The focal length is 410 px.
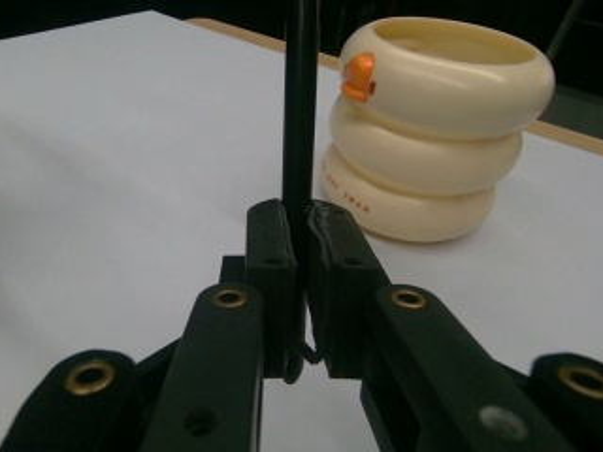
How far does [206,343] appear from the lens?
0.059 metres

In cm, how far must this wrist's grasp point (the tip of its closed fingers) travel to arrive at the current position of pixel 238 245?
11.2

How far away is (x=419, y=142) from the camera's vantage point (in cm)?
19.6

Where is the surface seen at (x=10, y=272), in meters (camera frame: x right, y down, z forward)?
(-0.141, 0.022, 0.185)

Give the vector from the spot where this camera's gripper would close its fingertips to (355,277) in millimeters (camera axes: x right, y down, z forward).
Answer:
(12, 1, -36)

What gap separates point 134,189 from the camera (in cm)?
24.6

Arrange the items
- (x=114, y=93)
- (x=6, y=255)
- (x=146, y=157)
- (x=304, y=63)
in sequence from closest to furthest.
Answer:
(x=304, y=63), (x=6, y=255), (x=146, y=157), (x=114, y=93)

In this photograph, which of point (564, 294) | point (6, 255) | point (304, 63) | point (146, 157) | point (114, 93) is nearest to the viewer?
point (304, 63)

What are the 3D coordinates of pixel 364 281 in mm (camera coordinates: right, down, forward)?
(11, 10, 77)

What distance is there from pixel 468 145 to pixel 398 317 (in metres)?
0.151

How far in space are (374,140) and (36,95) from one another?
0.298 m

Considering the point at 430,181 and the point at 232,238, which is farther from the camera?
the point at 232,238

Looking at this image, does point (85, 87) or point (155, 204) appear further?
point (85, 87)

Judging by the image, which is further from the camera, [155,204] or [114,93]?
[114,93]

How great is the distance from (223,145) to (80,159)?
0.327ft

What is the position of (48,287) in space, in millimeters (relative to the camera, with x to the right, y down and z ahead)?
(-119, 29, 181)

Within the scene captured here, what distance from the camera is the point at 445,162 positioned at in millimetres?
197

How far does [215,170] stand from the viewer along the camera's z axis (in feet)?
0.897

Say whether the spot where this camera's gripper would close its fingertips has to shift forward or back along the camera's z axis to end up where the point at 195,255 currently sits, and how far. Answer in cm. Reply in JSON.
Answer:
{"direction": "forward", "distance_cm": 9.8}

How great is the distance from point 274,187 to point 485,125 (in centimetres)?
12.8

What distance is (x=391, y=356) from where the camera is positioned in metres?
0.065

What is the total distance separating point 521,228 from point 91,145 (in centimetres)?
29.0

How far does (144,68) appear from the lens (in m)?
0.397

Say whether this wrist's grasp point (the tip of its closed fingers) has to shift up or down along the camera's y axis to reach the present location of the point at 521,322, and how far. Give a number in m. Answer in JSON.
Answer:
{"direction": "down", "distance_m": 0.038}

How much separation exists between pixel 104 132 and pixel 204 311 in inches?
10.78

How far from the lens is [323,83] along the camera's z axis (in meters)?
0.416

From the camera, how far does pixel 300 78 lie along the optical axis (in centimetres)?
8.1
